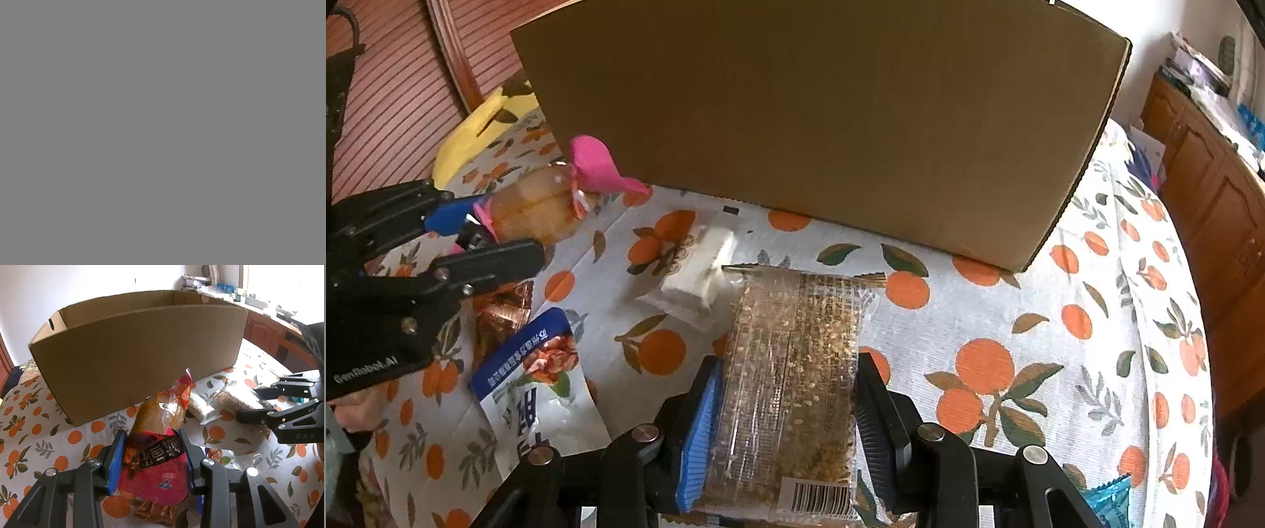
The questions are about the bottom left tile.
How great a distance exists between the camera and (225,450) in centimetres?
14.0

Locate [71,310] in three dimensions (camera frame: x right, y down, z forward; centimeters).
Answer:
(-19.6, -19.0, 24.8)

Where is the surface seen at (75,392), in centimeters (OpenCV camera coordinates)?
(-9.1, -0.4, 14.0)

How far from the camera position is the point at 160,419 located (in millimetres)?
107

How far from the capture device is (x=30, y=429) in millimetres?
162

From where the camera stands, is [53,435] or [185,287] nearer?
[53,435]

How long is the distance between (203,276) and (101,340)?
2496 millimetres

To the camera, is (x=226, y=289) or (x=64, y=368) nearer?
(x=64, y=368)

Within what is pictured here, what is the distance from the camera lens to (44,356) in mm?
98

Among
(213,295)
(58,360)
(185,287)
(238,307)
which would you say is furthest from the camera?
(185,287)

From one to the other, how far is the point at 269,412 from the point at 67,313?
0.399 metres

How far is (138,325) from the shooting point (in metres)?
0.129

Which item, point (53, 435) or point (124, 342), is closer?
point (124, 342)

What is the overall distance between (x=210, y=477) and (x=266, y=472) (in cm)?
13.0

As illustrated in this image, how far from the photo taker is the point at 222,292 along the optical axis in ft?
4.619

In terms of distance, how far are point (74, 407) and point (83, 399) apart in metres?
0.016

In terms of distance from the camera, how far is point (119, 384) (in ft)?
0.542

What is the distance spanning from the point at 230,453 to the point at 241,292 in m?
1.969

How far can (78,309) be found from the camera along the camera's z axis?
25.4 cm

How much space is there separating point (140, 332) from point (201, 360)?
0.369ft

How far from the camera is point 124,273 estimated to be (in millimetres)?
1342

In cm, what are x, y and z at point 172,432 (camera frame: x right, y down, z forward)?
(0.8, 2.6, 10.5)

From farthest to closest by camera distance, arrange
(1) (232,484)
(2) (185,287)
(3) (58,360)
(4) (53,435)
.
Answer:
(2) (185,287) > (4) (53,435) > (3) (58,360) > (1) (232,484)
